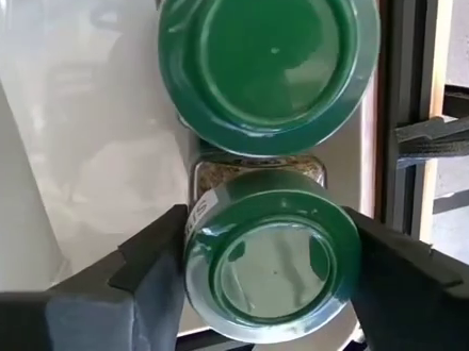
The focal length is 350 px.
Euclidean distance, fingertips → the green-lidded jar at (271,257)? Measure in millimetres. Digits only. 27
